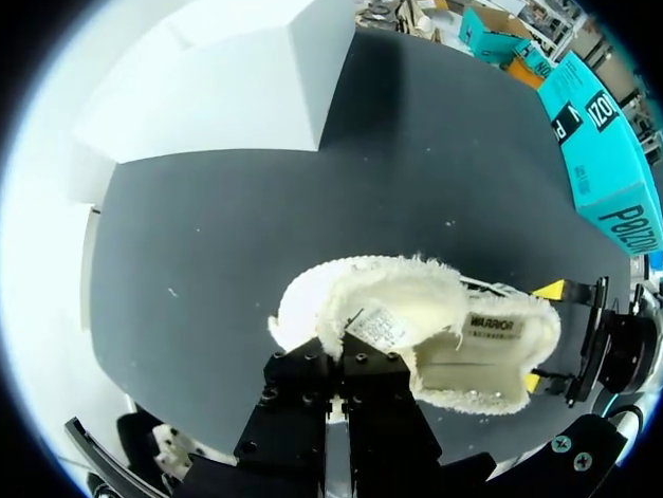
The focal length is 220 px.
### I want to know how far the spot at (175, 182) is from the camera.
22 cm

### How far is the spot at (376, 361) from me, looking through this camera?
8 cm

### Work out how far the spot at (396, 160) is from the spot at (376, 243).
9 cm

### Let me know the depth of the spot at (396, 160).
20 cm

